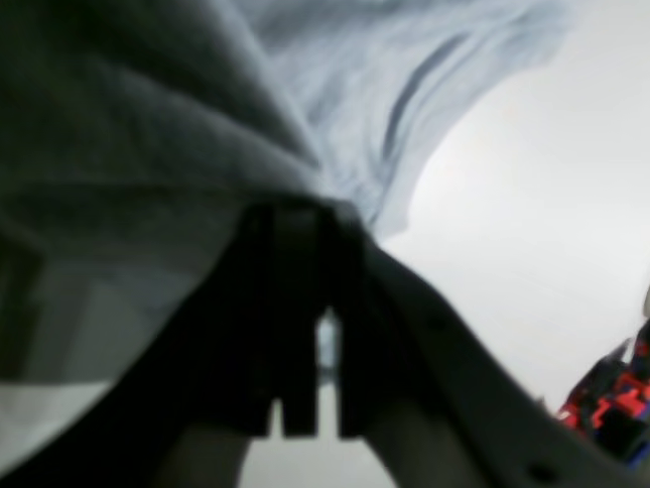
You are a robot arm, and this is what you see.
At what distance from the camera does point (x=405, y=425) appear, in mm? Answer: Around 78 mm.
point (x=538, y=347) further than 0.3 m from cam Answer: Yes.
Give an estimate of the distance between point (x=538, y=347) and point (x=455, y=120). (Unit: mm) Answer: approx 283 mm
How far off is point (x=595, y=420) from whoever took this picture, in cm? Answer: Its depth is about 60.1 cm.
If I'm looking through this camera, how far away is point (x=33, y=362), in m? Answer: Maybe 0.168 m.
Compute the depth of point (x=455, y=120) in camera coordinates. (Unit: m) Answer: 0.275 m.
